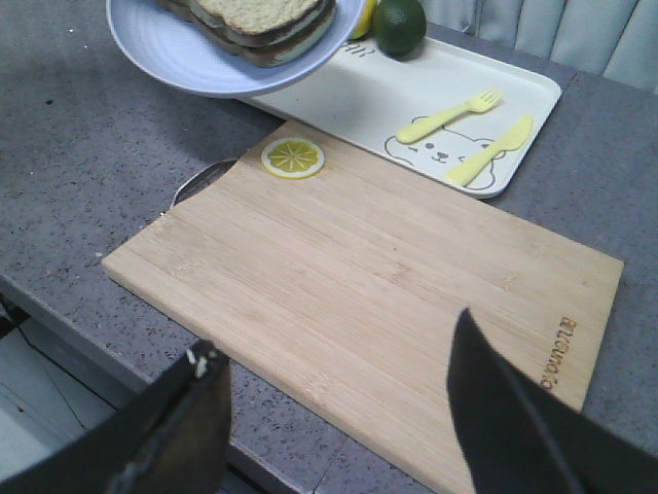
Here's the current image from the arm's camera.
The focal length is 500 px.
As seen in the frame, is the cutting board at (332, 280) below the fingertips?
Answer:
no
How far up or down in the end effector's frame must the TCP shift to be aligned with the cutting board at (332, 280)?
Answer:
3.6 inches down
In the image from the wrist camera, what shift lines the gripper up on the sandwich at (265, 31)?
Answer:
2.2 inches left, 3.2 inches up
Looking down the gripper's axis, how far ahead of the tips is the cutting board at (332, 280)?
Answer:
9.5 inches
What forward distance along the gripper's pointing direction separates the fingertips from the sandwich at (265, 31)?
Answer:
14.1 inches
